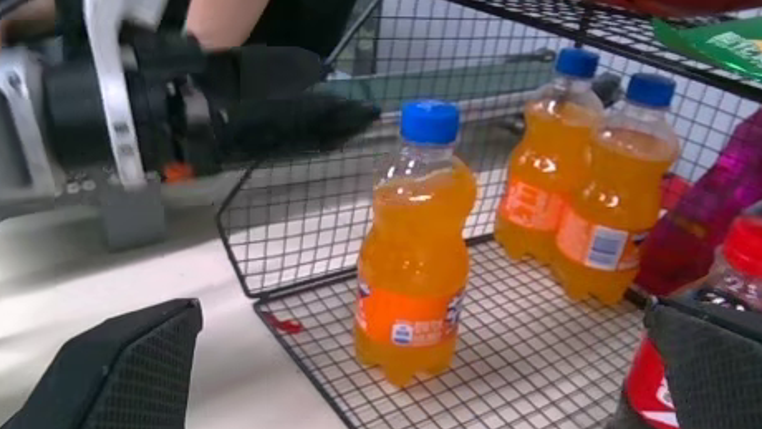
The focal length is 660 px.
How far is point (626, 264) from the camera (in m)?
0.45
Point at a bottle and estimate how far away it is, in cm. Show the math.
Pixel: (414, 252)
Endpoints: (393, 384), (440, 103)
Span in pixels = sqrt((440 - 393)^2 + (384 - 103)^2) = 285 px
True span: about 16.4 cm
Depth = focal length * true span / span in pixels = 660 * 16.4 / 285 = 38.0 cm
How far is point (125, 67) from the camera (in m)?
0.26
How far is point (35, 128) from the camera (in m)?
0.25
